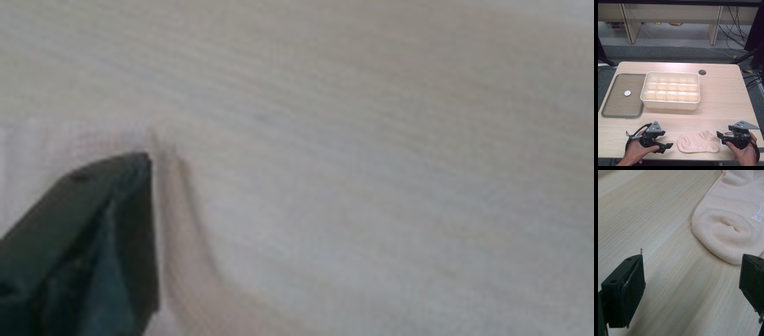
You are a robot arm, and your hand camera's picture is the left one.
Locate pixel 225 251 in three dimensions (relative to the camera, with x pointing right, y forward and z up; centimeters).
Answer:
(-1.4, 15.4, -1.7)

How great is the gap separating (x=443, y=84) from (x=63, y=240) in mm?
107

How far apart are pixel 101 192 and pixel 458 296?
0.078 meters

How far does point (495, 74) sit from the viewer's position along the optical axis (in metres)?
0.163

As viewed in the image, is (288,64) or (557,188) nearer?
(557,188)

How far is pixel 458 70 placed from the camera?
0.542 ft

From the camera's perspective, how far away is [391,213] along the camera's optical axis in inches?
5.96

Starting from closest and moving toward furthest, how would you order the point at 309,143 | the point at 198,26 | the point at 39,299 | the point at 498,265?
1. the point at 39,299
2. the point at 498,265
3. the point at 309,143
4. the point at 198,26

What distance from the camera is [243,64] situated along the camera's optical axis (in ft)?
0.579

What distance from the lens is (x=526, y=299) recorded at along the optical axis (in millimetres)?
138

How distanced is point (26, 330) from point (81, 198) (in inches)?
0.90

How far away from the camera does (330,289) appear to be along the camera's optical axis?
14.6 cm

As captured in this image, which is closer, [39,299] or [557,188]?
[39,299]

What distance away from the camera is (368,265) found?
14.7cm

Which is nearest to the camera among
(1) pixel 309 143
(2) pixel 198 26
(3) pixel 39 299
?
(3) pixel 39 299

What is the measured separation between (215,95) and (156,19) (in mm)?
30

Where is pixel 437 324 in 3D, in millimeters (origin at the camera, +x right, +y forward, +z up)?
(26, 139, -29)

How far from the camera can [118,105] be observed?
0.582 feet

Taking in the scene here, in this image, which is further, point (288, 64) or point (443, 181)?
point (288, 64)

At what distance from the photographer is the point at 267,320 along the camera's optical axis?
144 millimetres

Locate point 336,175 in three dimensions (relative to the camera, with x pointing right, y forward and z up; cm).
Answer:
(0.9, 15.8, -0.1)

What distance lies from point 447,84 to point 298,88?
0.109ft
